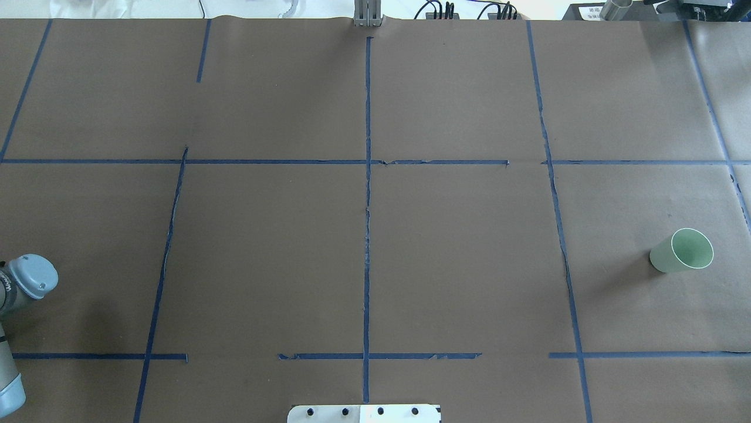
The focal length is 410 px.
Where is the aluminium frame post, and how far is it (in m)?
(366, 13), 0.989 m
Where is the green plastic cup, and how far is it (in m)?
(686, 248), 0.797 m
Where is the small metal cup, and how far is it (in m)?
(613, 10), 1.076 m
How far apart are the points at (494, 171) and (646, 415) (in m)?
0.527
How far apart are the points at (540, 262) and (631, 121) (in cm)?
41.8
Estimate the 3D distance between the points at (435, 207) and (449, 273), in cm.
14.2
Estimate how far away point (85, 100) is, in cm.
94.3
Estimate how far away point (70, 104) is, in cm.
94.0
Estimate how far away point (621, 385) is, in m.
0.741
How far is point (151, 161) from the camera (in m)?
0.895
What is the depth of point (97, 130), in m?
0.922
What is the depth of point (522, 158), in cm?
90.3
